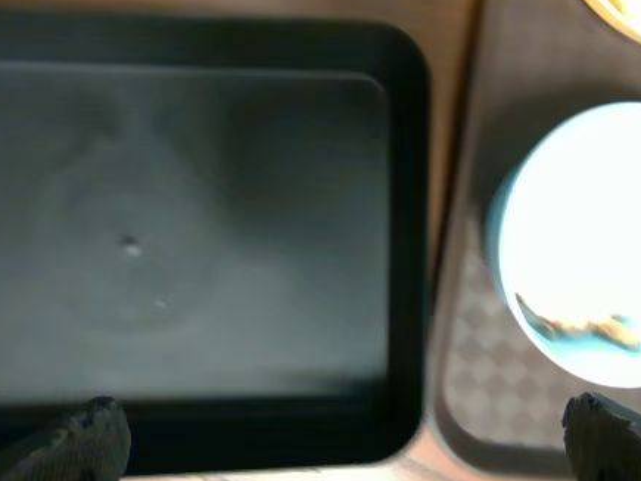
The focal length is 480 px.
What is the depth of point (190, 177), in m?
0.23
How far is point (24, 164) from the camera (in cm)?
21.7
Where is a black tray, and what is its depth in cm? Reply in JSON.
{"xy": [148, 174], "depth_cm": 22.3}
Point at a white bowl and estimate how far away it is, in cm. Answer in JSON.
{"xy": [625, 226], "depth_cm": 25.0}
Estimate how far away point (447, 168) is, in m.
0.24
